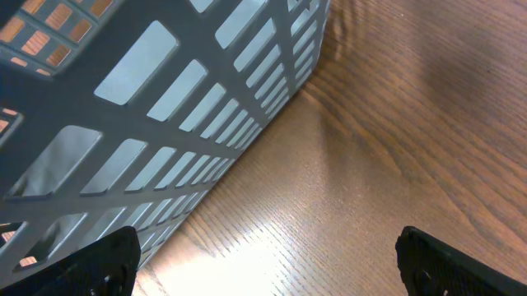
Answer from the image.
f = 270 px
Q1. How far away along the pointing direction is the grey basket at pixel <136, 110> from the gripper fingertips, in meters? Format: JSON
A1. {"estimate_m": 0.009}

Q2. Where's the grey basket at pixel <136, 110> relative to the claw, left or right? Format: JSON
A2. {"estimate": "left"}

